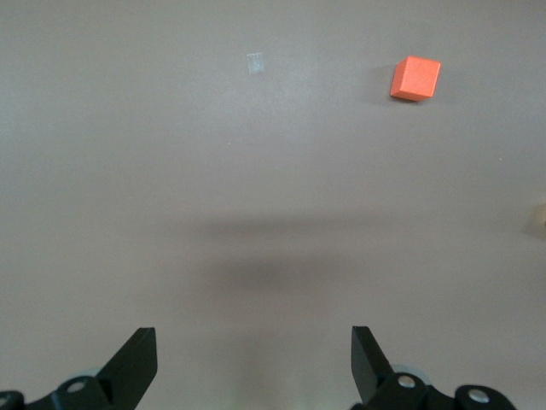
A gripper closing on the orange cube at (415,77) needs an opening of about 6.3 centimetres.
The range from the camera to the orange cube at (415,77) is 47.6 centimetres.
